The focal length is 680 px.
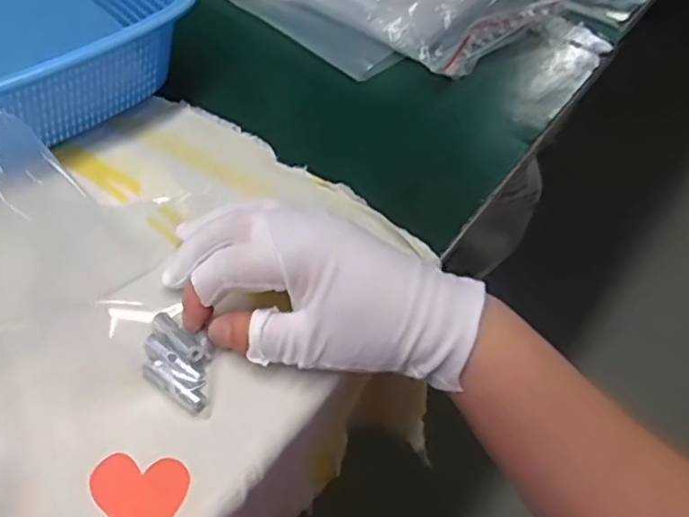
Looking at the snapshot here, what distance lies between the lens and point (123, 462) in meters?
0.291

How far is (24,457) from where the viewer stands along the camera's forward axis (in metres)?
0.277

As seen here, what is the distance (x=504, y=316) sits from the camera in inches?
13.44

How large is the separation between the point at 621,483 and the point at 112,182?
30.9 cm

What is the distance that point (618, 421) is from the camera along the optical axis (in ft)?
1.165

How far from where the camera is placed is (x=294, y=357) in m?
0.321

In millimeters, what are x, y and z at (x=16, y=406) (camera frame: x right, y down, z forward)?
(-152, 69, 289)

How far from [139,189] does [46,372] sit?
0.449 feet

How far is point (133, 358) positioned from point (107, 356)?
1.4 cm

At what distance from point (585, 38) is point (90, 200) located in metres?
0.401

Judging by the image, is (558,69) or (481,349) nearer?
(481,349)

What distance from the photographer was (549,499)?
0.346 meters

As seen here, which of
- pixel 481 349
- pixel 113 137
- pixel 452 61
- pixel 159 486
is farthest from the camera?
pixel 452 61

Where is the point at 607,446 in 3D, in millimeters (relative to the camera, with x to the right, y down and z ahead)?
(117, 88, 339)

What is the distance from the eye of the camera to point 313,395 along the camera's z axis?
329mm

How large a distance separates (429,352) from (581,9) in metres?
0.395

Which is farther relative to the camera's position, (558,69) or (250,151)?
(558,69)

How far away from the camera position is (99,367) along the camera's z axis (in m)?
0.314

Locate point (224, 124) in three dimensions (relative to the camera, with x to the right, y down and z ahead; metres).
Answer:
(-0.081, -0.089, 0.449)

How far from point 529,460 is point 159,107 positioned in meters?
0.311

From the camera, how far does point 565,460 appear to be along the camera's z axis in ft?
1.091

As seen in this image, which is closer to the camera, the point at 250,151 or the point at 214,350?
the point at 214,350

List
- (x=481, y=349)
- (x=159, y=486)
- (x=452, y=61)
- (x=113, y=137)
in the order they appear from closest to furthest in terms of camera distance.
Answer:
(x=159, y=486) < (x=481, y=349) < (x=113, y=137) < (x=452, y=61)
